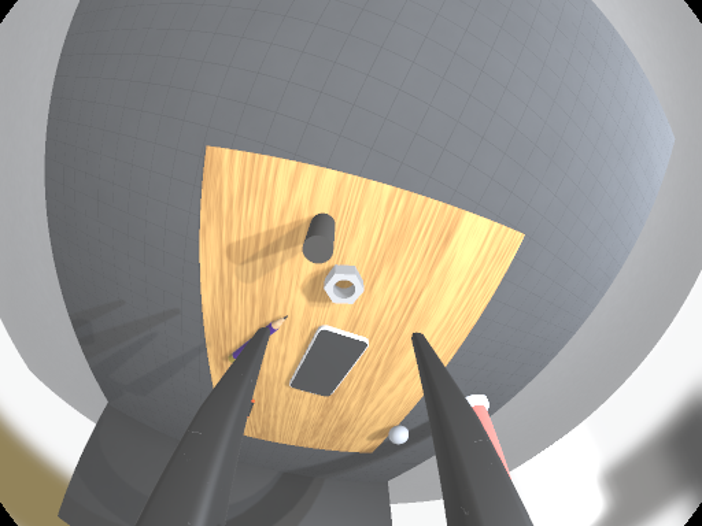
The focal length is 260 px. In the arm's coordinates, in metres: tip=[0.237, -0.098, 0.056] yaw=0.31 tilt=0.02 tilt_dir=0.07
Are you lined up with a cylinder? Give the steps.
Cylinder: pixel (320, 239)
Where the gripper would land: (341, 237)
Offset right in the picture: about -0.018 m
Offset up in the picture: about 0.023 m
Picture right, in the arm's axes = (cos(yaw), sin(yaw)) = (cos(0.31), sin(0.31)) = (0.952, 0.305)
Picture up, in the arm's axes = (-sin(yaw), cos(yaw)) = (-0.305, 0.952)
Move = offset right * picture right + offset up * picture up = -0.018 * (0.952, 0.305) + 0.023 * (-0.305, 0.952) = (-0.024, 0.016) m
New position = tip + move = (0.237, -0.098) + (-0.024, 0.016) = (0.213, -0.082) m
Distance to move = sqrt((-0.024)^2 + 0.016^2) = 0.029 m
Lined up (within 0.02 m)? 0.029 >= 0.02, so no
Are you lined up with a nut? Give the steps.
Nut: pixel (340, 292)
Where the gripper would land: (341, 237)
Offset right in the picture: about 0.000 m
Offset up in the picture: about -0.065 m
Picture right, in the arm's axes = (cos(yaw), sin(yaw)) = (cos(0.31), sin(0.31)) = (0.952, 0.305)
Picture up, in the arm's axes = (-sin(yaw), cos(yaw)) = (-0.305, 0.952)
Move = offset right * picture right + offset up * picture up = 0.000 * (0.952, 0.305) + (-0.065) * (-0.305, 0.952) = (0.020, -0.062) m
New position = tip + move = (0.237, -0.098) + (0.020, -0.062) = (0.257, -0.160) m
Distance to move = sqrt(0.020^2 + (-0.062)^2) = 0.065 m
Lined up (within 0.02 m)? 0.065 >= 0.02, so no
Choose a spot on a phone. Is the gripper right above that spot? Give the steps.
Phone: pixel (328, 360)
Where the gripper would land: (341, 237)
Offset right in the picture: about -0.015 m
Offset up in the picture: about -0.187 m
Picture right, in the arm's axes = (cos(yaw), sin(yaw)) = (cos(0.31), sin(0.31)) = (0.952, 0.305)
Picture up, in the arm's axes = (-sin(yaw), cos(yaw)) = (-0.305, 0.952)
Move = offset right * picture right + offset up * picture up = -0.015 * (0.952, 0.305) + (-0.187) * (-0.305, 0.952) = (0.043, -0.183) m
New position = tip + move = (0.237, -0.098) + (0.043, -0.183) = (0.280, -0.281) m
Distance to move = sqrt(0.043^2 + (-0.183)^2) = 0.188 m
Lined up (within 0.02 m)? 0.188 >= 0.02, so no
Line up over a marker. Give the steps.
Marker: pixel (273, 328)
Where the gripper would land: (341, 237)
Offset right in the picture: about -0.085 m
Offset up in the picture: about -0.122 m
Picture right, in the arm's axes = (cos(yaw), sin(yaw)) = (cos(0.31), sin(0.31)) = (0.952, 0.305)
Picture up, in the arm's axes = (-sin(yaw), cos(yaw)) = (-0.305, 0.952)
Move = offset right * picture right + offset up * picture up = -0.085 * (0.952, 0.305) + (-0.122) * (-0.305, 0.952) = (-0.044, -0.142) m
New position = tip + move = (0.237, -0.098) + (-0.044, -0.142) = (0.193, -0.240) m
Distance to move = sqrt((-0.044)^2 + (-0.142)^2) = 0.149 m
Lined up already (within 0.02 m)? 0.149 >= 0.02, so no
